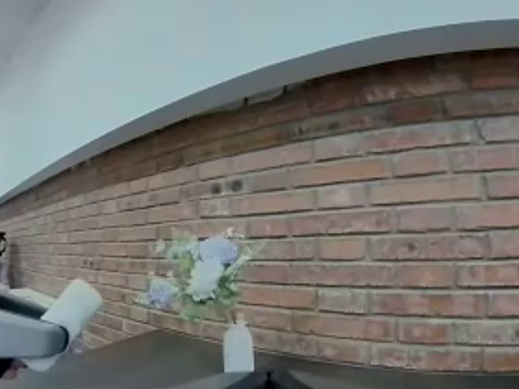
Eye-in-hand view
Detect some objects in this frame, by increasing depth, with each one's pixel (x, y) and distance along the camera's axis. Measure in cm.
1. flower bouquet: [202, 278], 45.6 cm
2. white vase: [238, 352], 52.6 cm

